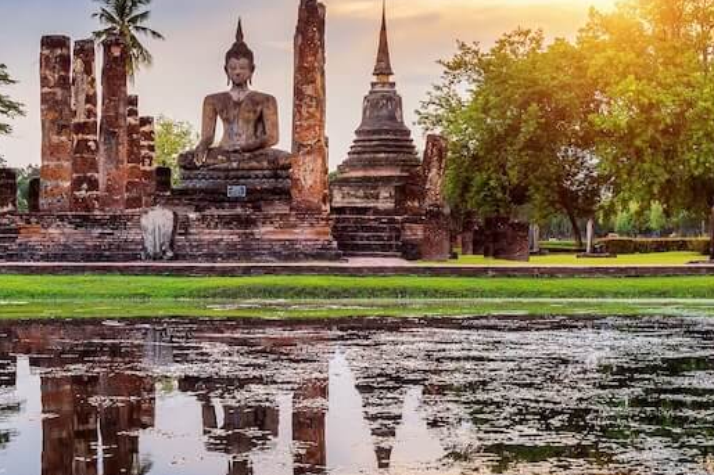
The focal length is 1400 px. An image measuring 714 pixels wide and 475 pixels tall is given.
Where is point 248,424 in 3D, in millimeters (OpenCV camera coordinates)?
(-709, 1226, 9177)

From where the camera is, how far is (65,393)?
418 inches

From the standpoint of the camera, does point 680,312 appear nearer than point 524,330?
No

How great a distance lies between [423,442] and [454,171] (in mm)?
51745

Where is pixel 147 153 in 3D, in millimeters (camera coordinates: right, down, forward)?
(-6695, -2705, 44462)

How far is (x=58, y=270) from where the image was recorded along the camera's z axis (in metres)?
28.6

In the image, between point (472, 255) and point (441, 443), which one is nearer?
point (441, 443)

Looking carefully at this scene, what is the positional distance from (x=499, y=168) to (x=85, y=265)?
105ft

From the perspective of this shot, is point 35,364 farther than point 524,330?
No

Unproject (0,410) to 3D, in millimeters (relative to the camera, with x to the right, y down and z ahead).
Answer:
(-2507, 1224, 9739)

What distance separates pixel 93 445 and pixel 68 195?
2886 cm

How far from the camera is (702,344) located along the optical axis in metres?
15.4

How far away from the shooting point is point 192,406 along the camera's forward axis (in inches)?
394

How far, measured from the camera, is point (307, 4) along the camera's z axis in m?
34.0

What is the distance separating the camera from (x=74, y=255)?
108 ft

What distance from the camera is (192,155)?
38621mm

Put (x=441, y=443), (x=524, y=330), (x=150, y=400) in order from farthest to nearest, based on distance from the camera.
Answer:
(x=524, y=330) > (x=150, y=400) > (x=441, y=443)

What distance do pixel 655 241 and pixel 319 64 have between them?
2102cm

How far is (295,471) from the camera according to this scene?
7.53m

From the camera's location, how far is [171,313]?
20211mm

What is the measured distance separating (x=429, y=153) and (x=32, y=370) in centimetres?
3205

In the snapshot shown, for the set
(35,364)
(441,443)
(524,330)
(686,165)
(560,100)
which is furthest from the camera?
(560,100)

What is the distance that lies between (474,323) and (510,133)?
39.7m
